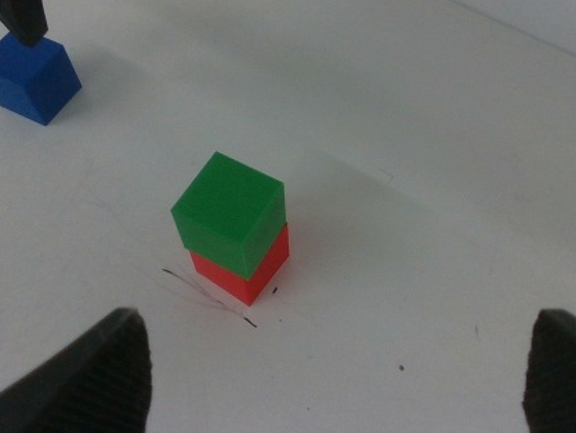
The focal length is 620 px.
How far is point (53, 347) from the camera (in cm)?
43.7
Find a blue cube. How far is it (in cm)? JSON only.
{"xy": [29, 75], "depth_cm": 51.0}
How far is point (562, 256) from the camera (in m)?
0.471
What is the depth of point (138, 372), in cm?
11.0
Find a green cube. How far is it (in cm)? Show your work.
Pixel: (229, 212)
Edge pixels: (187, 191), (275, 237)
Size in the image = √((275 - 187)² + (237 - 191)²) = 99 px
Actual size ≈ 6.6 cm
Depth = focal length × actual size / size in the image = 620 × 6.6 / 99 = 41.3 cm
